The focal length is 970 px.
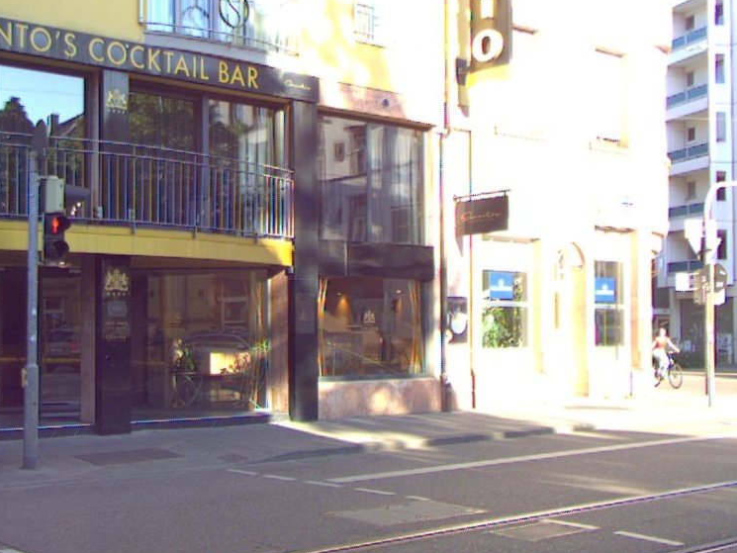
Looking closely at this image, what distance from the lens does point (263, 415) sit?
15164mm

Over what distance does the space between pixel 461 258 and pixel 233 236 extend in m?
5.56

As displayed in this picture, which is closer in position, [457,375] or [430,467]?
[430,467]

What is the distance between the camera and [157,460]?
36.5ft

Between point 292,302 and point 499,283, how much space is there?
5747mm

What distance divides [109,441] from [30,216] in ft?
9.90

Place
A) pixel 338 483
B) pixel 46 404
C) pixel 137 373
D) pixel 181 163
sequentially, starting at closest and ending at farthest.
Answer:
pixel 338 483, pixel 181 163, pixel 46 404, pixel 137 373

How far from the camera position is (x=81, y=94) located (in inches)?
523

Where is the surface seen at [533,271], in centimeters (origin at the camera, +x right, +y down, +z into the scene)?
(313, -9, 2038)

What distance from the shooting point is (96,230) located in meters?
12.5

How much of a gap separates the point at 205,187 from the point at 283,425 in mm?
3728

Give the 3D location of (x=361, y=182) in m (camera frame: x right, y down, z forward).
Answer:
(-0.18, -1.55, 17.18)

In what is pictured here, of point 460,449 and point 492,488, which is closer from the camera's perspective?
point 492,488

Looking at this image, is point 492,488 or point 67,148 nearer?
point 492,488

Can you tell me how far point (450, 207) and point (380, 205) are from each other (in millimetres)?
1374

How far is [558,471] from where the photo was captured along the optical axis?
35.2ft

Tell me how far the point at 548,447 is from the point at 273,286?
496 cm

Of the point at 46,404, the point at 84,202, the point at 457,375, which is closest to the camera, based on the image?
the point at 84,202

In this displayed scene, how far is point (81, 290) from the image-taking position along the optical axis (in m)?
13.1

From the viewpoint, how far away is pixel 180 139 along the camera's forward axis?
577 inches

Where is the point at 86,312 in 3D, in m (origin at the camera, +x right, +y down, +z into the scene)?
(-3.86, 0.46, 13.01)

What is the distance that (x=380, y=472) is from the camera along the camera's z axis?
10489 mm

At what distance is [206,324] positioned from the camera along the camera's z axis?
15629 mm
